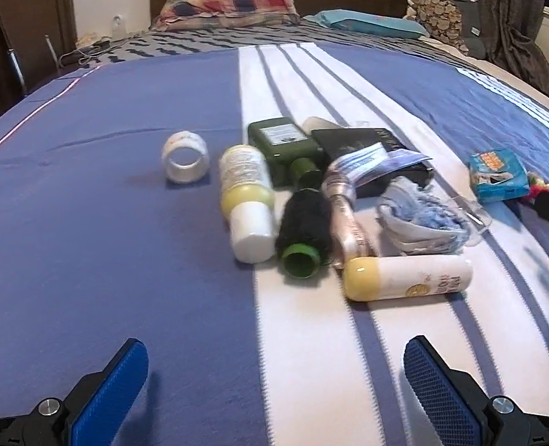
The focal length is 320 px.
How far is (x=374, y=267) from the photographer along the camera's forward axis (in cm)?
13.7

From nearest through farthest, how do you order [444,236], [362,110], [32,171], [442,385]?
[442,385] → [444,236] → [32,171] → [362,110]

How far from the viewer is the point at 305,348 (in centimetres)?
12.5

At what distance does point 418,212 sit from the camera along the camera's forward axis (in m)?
0.15

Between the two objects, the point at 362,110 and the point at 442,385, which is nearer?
the point at 442,385

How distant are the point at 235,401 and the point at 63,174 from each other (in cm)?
25.8

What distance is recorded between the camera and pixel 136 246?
0.17 m

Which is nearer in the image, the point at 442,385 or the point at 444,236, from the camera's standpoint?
the point at 442,385

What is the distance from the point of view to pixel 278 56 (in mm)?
600

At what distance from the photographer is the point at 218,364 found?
120 millimetres

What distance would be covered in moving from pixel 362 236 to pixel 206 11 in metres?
1.45

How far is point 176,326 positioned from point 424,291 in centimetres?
11.7

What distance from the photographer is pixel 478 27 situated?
1099 millimetres

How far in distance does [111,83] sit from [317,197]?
1.751 feet

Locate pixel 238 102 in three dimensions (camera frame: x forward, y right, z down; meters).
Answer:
(0.366, -0.044, -0.149)

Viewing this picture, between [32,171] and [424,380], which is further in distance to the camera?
[32,171]

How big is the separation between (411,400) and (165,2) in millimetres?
1929

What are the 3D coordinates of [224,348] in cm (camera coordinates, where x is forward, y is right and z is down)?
(12.6, -2.2, 5.3)

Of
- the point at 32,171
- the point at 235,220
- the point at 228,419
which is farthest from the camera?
the point at 32,171

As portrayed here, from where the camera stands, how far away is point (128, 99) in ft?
1.32

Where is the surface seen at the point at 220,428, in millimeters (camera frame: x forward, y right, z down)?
(100, -21, 78)

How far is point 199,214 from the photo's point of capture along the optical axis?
19.5 cm

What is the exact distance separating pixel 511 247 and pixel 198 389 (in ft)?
0.67
